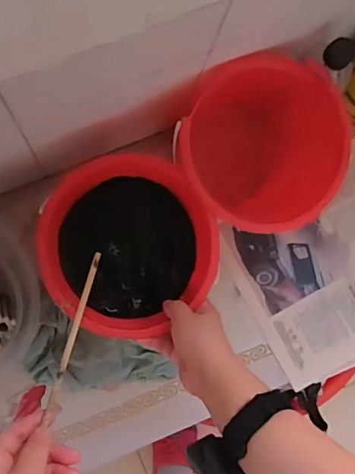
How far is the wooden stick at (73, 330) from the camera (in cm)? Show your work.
Edge pixels: (99, 253), (44, 425)
Actual span ~ 16.7 cm
Apparent span = sqrt((99 - 44)**2 + (425 - 253)**2) = 181 px
Focal length ~ 480 px
Distance from the camera = focal length * actual span / apparent span = 480 * 16.7 / 181 = 44.3 cm
